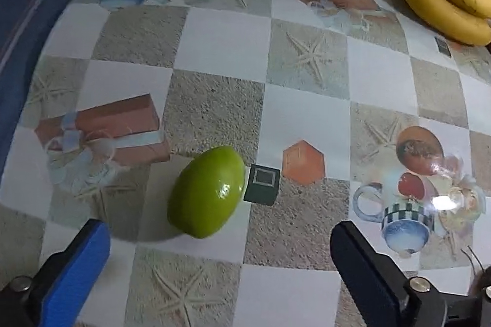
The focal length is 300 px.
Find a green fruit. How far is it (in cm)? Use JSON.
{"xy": [206, 193], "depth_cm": 15.2}
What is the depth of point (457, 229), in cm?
17.6
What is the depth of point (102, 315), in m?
0.155
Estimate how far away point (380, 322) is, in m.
0.065
